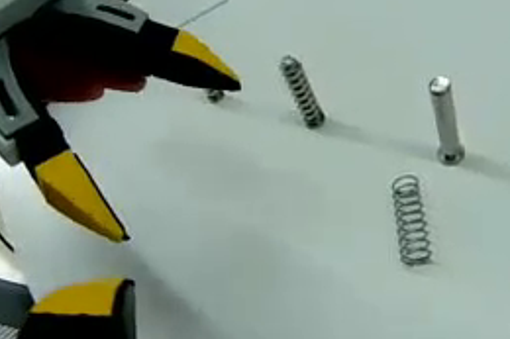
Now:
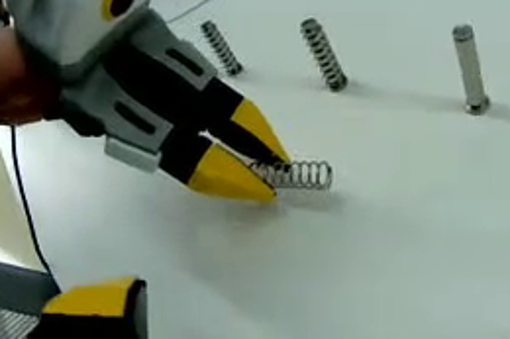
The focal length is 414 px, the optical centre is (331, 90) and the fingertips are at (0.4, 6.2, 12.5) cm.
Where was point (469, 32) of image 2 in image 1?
[447, 87]
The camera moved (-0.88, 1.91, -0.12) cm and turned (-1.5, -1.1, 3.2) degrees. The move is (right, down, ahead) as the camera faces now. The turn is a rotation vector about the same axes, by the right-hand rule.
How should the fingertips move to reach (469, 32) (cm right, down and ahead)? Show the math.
Same point in image 1: (447, 87)
Lens distortion: small
Corrected for the turn = (447, 87) rotated by (1.5, 1.1, -3.2) degrees = (455, 69)
Shift in y = 69 - 32 = 37 px
Pixels from centre = 69 - 90 = -21 px
Depth = (focal length · move down - pixels from centre · move ahead) / shift = (414 · 1.91 - (-21) · (-0.12)) / 37 = (790.74 - 2.52) / 37 = 788.22 / 37 = 21.3 cm
Right of the camera ≈ 7.5 cm
Down from the camera ≈ -3.1 cm
Offset = (right, down, depth) - fingertips = (7.5, -3.1, 21.3) - (0.4, 6.2, 12.5) = (7.1, -9.3, 8.8) cm
Would the fingertips close on that exact spot? no
